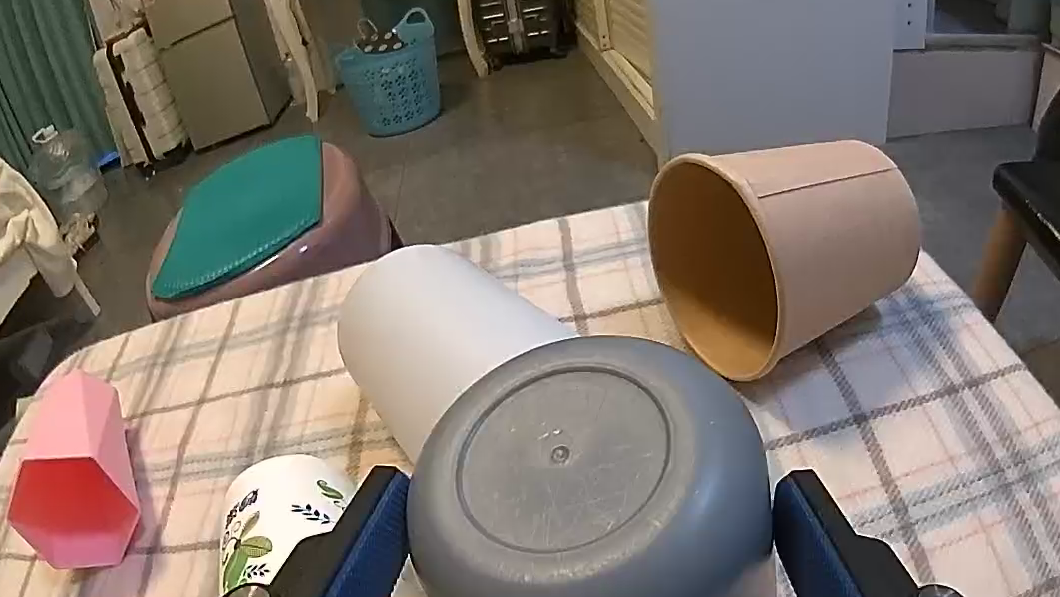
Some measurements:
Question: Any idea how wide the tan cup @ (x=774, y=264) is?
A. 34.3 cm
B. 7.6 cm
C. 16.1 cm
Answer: B

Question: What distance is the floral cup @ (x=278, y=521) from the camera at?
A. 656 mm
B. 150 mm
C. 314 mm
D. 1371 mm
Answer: B

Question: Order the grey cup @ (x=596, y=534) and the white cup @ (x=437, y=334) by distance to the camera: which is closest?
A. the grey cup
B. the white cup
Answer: A

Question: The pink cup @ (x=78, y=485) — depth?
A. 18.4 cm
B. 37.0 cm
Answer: A

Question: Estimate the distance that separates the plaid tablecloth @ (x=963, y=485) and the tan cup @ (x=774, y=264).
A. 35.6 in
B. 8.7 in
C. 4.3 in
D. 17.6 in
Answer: C

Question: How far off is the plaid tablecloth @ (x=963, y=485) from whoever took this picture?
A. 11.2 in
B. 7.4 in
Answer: B

